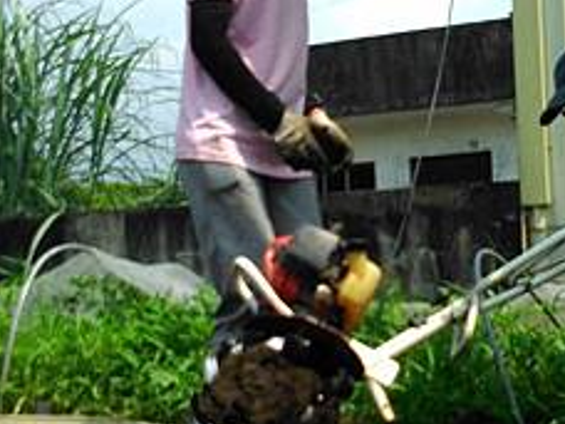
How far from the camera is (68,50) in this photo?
9736 millimetres

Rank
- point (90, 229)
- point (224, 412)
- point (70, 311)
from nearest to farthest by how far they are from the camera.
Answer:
1. point (224, 412)
2. point (70, 311)
3. point (90, 229)

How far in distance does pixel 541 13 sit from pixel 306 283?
389 centimetres

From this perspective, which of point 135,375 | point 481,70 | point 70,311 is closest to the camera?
point 135,375

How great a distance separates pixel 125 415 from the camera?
5.64 metres

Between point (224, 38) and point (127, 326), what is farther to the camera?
point (127, 326)

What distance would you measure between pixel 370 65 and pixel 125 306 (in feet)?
27.4

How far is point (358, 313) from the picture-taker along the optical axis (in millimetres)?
3866

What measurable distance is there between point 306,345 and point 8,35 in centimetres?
653

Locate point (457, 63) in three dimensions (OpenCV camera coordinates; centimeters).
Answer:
(187, -159, 1432)

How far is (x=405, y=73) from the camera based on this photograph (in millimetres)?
14517

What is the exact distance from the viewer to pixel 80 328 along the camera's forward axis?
6.18 metres

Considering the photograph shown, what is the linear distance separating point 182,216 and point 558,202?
2.52m

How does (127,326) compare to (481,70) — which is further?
(481,70)

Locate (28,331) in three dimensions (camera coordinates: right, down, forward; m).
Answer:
(-1.16, 0.55, 6.31)

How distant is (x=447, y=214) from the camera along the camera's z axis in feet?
24.3

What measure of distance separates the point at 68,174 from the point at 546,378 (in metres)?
5.91

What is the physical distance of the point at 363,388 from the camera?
4866 millimetres

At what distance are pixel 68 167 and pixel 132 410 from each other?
4.53 metres

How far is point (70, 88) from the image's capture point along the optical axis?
9.69 m

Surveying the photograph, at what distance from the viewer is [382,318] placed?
5.51 m

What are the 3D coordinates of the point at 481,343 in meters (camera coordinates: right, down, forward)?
(0.74, 0.49, 4.96)

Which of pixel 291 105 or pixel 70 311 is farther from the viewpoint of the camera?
pixel 70 311
